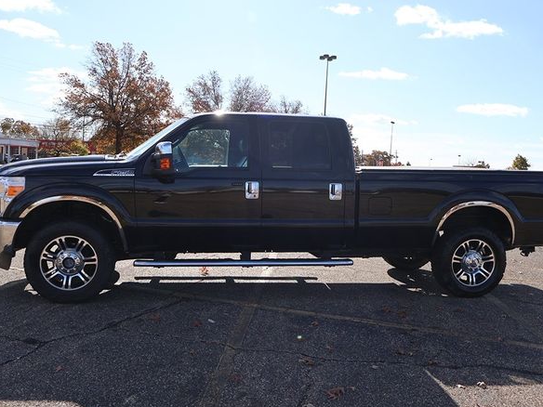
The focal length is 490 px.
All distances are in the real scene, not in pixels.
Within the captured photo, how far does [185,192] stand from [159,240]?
0.61 meters

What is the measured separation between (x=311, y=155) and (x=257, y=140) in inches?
26.0

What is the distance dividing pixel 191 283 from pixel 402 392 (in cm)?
349

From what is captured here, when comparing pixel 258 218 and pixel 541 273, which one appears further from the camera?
pixel 541 273

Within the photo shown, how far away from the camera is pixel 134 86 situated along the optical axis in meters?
34.9

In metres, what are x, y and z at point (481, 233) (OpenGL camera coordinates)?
(2.54, -0.37, -5.90)

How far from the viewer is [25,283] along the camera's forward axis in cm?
600

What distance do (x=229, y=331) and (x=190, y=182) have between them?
1.74 metres

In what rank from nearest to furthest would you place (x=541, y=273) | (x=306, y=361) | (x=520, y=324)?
1. (x=306, y=361)
2. (x=520, y=324)
3. (x=541, y=273)

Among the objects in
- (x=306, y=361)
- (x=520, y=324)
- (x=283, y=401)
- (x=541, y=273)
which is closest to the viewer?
(x=283, y=401)

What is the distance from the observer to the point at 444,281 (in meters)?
5.89

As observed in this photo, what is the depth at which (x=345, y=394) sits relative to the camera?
3393mm

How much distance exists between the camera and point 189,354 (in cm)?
401

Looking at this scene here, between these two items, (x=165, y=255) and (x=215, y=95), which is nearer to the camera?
(x=165, y=255)

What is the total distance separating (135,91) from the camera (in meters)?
35.0

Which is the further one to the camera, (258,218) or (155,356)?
(258,218)

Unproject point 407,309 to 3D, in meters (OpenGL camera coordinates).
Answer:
(1.52, -1.19, -5.42)

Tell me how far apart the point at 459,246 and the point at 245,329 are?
115 inches

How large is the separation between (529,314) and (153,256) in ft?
14.0

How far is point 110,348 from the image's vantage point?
4.07 metres

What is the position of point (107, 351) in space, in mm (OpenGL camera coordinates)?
(-1339, -1211, -4012)

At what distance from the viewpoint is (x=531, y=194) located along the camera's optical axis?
5.96m

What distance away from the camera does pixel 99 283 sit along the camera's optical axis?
208 inches
